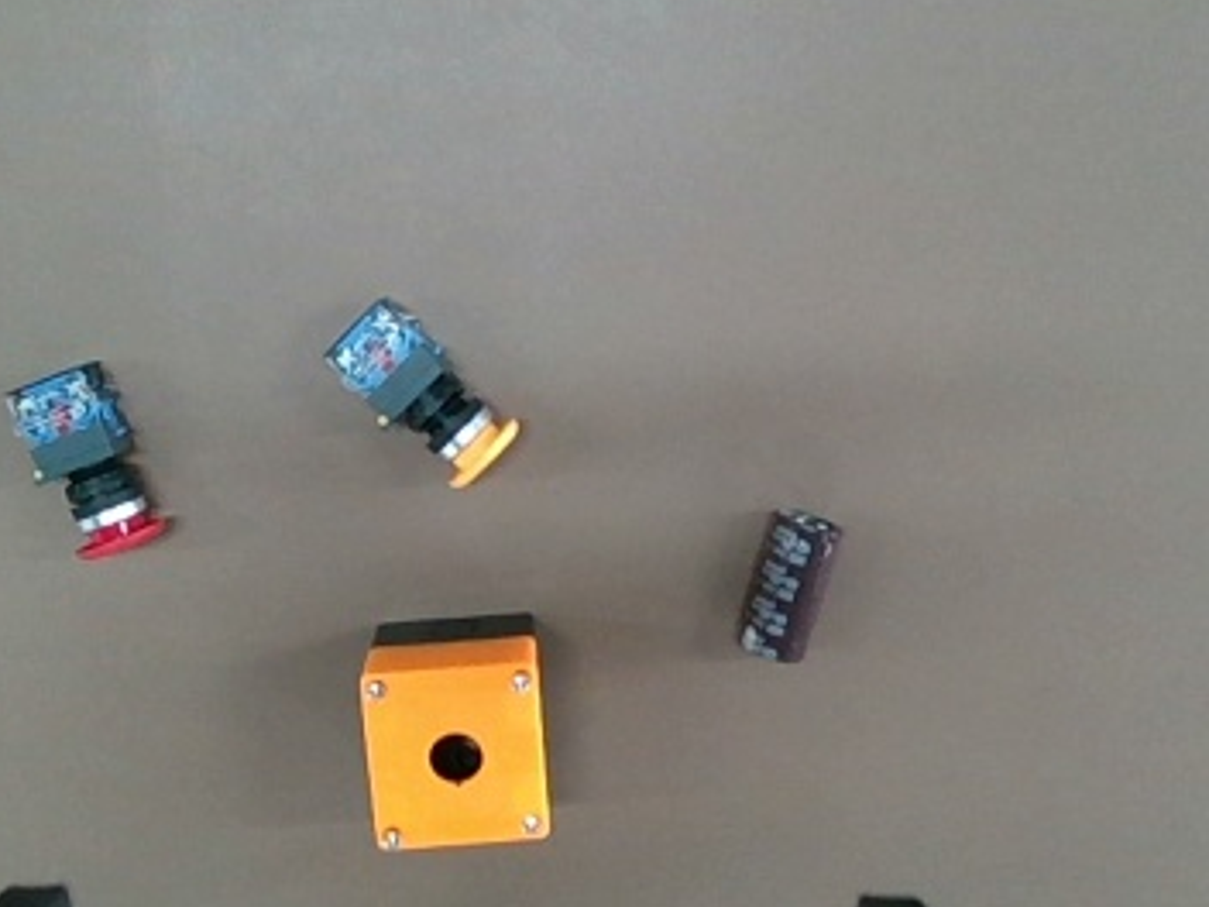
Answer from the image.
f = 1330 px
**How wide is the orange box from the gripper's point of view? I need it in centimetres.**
7.2 centimetres

